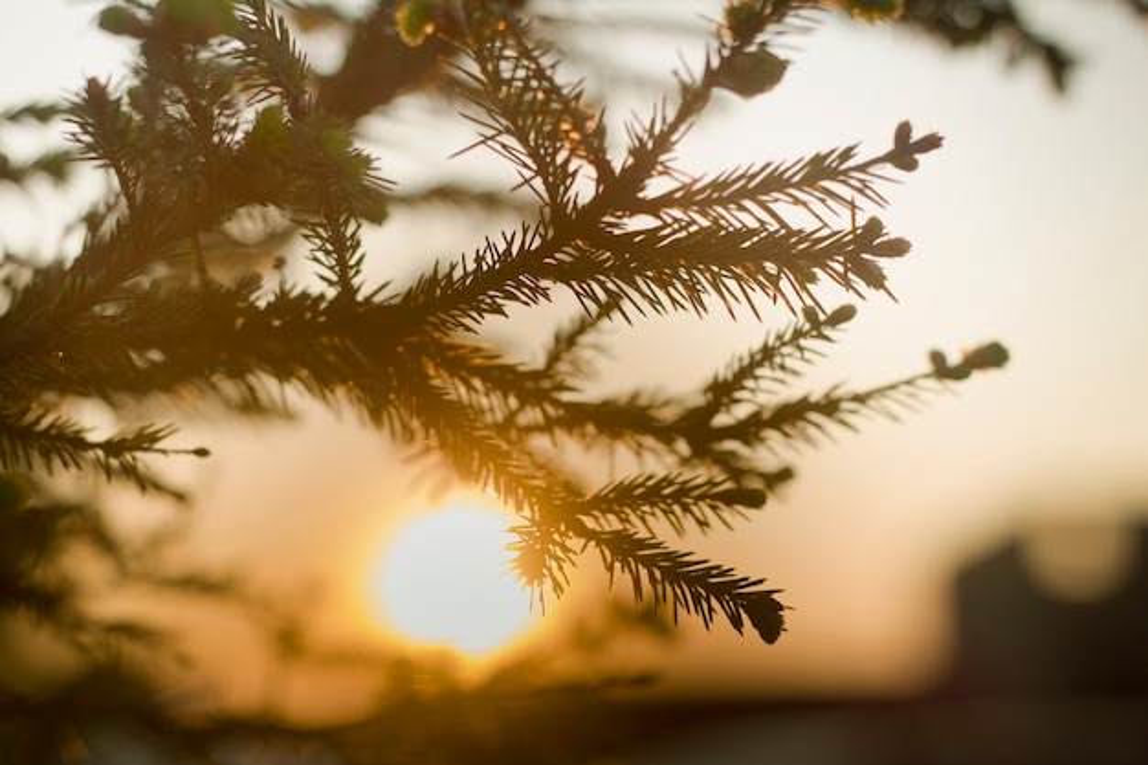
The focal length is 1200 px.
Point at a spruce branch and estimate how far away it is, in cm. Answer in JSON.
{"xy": [688, 582], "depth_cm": 39.2}
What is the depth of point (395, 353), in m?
0.445
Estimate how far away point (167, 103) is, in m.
0.416
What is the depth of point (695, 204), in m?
0.391
